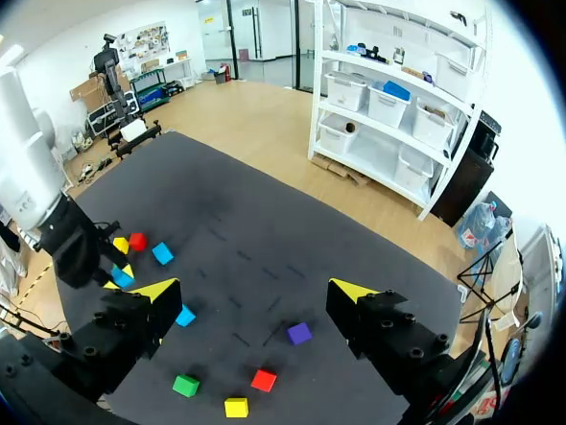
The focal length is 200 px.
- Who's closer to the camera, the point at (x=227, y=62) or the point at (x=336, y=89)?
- The point at (x=336, y=89)
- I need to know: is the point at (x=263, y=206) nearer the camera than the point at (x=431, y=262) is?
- Yes
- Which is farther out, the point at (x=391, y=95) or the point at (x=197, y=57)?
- The point at (x=197, y=57)
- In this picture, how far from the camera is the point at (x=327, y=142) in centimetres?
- About 156.2 centimeters
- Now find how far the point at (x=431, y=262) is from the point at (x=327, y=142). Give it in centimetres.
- About 122.5 centimeters
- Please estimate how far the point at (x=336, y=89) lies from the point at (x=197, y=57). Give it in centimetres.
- About 367.6 centimeters
